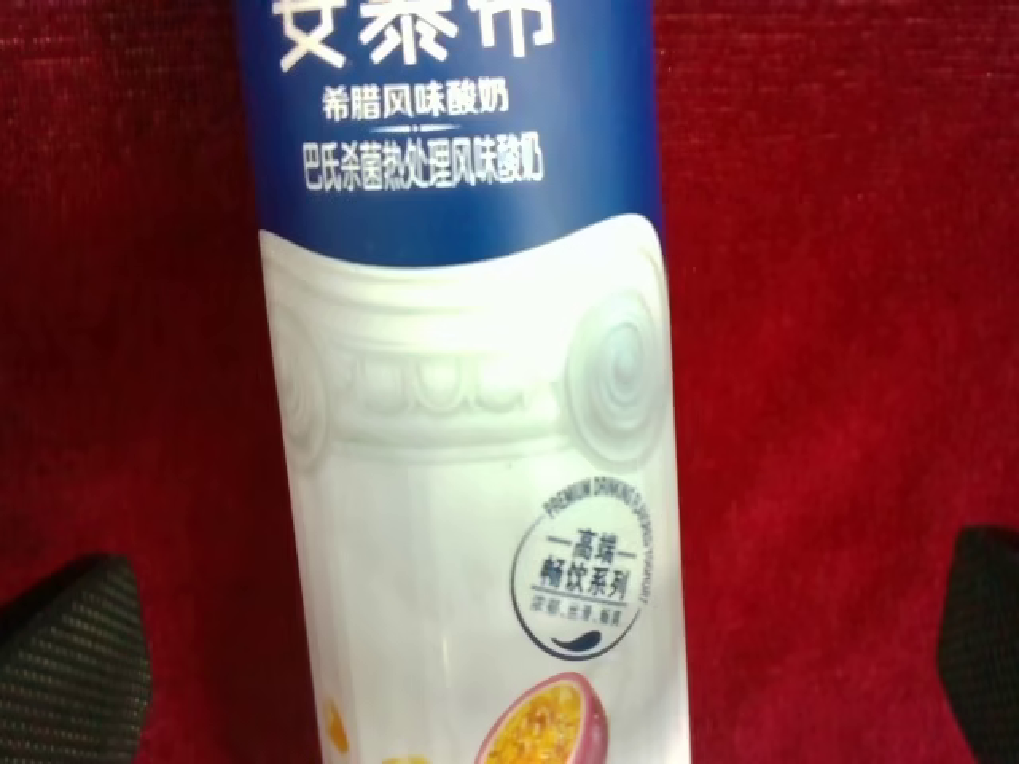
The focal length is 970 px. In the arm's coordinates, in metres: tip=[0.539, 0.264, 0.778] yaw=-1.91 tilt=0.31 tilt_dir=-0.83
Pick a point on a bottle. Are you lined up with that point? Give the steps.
Bottle: pixel (454, 152)
Where the gripper would land: (544, 610)
Error right in the image ≈ -0.010 m
Error up in the image ≈ 0.054 m
Image right, in the arm's axes = (cos(yaw), sin(yaw)) = (cos(-1.91), sin(-1.91)) = (-0.333, -0.943)
Image up, in the arm's axes = (-sin(yaw), cos(yaw)) = (0.943, -0.333)
Move = error right × image right + error up × image up = -0.010 × (-0.333, -0.943) + 0.054 × (0.943, -0.333) = (0.054, -0.009) m
Goal = tip + move = (0.539, 0.264) + (0.054, -0.009) = (0.593, 0.255) m
Length of the move = √(0.054² + (-0.009)²) = 0.055 m
Lined up (within 0.02 m)? 0.055 ≥ 0.02, so no
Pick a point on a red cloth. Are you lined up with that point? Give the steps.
Red cloth: pixel (839, 136)
Where the gripper would land: (544, 610)
Error right in the image ≈ 0.052 m
Error up in the image ≈ 0.060 m
Image right, in the arm's axes = (cos(yaw), sin(yaw)) = (cos(-1.91), sin(-1.91)) = (-0.333, -0.943)
Image up, in the arm's axes = (-sin(yaw), cos(yaw)) = (0.943, -0.333)
Move = error right × image right + error up × image up = 0.052 × (-0.333, -0.943) + 0.060 × (0.943, -0.333) = (0.039, -0.069) m
Goal = tip + move = (0.539, 0.264) + (0.039, -0.069) = (0.578, 0.195) m
Length of the move = √(0.039² + (-0.069)²) = 0.079 m
Lined up (within 0.02 m)? 0.079 ≥ 0.02, so no
